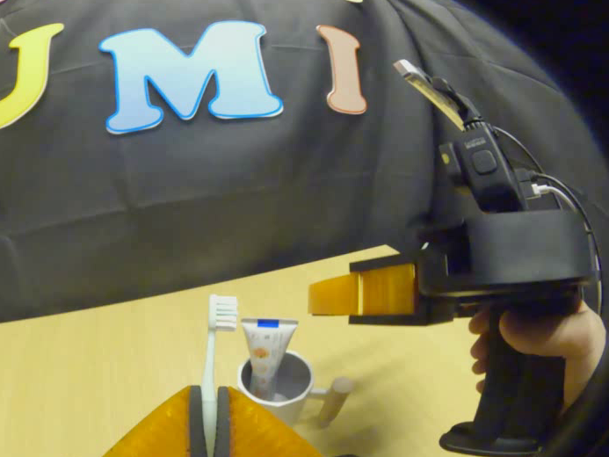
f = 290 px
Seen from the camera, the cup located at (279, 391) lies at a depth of 29 cm.
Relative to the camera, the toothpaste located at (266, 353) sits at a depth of 24 cm.
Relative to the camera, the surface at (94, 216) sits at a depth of 45 cm.
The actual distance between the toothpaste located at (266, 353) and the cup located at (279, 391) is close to 11 cm.
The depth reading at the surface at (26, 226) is 35 cm.
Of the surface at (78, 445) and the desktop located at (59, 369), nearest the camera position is the surface at (78, 445).
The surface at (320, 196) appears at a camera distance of 72 cm.
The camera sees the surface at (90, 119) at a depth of 39 cm.
